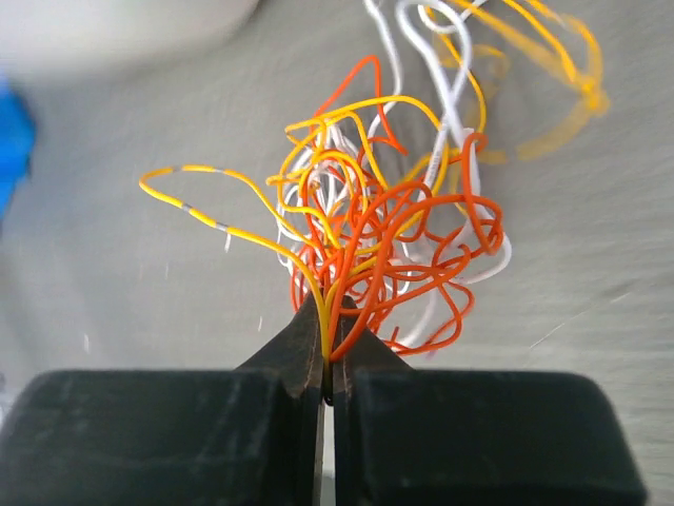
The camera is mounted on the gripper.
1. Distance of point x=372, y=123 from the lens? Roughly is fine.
0.20 m
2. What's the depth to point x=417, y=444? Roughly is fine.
0.03 m
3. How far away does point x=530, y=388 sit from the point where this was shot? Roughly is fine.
0.03 m
